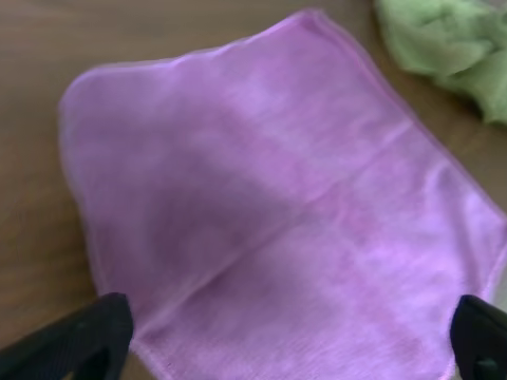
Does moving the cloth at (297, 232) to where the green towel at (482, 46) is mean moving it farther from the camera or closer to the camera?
Farther
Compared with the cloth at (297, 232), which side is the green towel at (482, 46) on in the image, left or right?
Right
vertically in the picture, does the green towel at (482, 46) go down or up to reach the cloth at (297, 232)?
Down
